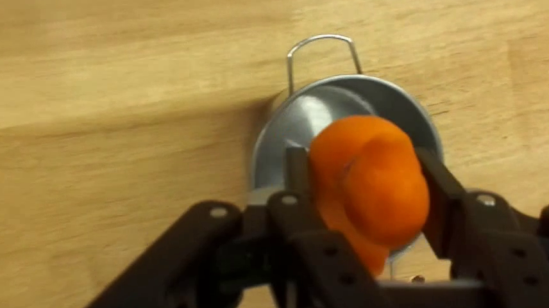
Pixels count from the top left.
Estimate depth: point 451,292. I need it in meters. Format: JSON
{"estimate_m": 0.096}
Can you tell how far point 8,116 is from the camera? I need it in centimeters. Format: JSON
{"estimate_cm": 26.1}
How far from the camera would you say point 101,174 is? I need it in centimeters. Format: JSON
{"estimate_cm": 27.3}
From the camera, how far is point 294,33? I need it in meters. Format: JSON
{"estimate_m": 0.274}
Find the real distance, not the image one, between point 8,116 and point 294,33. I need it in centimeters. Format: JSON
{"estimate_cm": 16.8}
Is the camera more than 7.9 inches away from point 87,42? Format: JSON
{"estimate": true}
